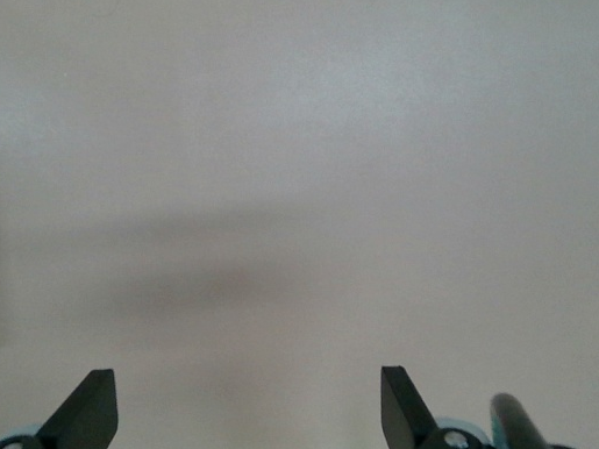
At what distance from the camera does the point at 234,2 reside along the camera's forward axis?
1.912 ft

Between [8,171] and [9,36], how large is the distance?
0.610ft

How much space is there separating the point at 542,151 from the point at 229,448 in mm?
633

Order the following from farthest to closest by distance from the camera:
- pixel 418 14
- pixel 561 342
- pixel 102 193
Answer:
pixel 561 342 > pixel 102 193 > pixel 418 14

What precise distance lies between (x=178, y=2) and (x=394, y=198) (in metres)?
0.395

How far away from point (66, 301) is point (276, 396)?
0.344m

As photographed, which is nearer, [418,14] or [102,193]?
[418,14]

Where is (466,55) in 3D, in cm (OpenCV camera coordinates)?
(22.2, -22.5, 59.9)

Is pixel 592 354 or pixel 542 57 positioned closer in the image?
pixel 542 57

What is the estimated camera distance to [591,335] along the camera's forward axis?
0.673 metres

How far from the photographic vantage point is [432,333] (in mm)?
670

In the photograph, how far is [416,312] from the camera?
66.4cm

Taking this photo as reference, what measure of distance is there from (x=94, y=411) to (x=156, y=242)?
1.745 feet

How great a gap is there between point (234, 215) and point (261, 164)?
8.2 cm

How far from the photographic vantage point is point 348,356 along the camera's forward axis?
26.58 inches

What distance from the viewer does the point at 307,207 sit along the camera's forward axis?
63.4 cm

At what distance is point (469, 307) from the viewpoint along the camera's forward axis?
0.663 metres

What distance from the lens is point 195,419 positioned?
2.271ft

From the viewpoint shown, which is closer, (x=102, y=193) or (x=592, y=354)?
(x=102, y=193)

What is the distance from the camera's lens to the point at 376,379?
0.682 m

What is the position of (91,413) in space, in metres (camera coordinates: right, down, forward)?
(-0.060, 0.055, 0.129)

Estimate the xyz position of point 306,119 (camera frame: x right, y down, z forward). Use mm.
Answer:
(9, -144, 612)

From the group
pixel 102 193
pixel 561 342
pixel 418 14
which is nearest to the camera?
pixel 418 14
